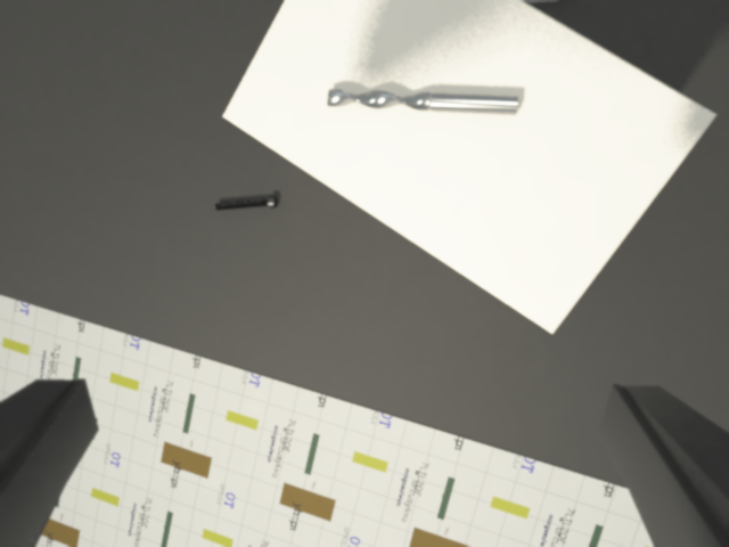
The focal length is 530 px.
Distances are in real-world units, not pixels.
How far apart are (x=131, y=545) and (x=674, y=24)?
1.461m

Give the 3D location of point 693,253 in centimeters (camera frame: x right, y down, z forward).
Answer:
(14.5, -0.9, 23.4)

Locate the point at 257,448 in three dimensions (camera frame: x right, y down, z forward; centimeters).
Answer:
(-23.5, 38.6, 117.4)

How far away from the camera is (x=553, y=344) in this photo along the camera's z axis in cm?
25.0

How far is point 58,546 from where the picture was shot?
1314mm

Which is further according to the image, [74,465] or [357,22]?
[357,22]

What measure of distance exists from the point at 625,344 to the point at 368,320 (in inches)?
4.74

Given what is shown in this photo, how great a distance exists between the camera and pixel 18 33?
289 millimetres

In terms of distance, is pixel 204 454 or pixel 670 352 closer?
pixel 670 352

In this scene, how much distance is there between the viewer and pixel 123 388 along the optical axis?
122.6 cm

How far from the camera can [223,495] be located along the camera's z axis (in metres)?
1.204

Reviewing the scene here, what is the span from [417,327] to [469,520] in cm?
98.0

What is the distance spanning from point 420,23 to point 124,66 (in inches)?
6.97

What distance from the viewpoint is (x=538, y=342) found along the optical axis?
25.2 cm

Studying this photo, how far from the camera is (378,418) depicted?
3.640 ft

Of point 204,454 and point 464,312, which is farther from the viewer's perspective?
point 204,454

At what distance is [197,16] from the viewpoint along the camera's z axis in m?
0.267
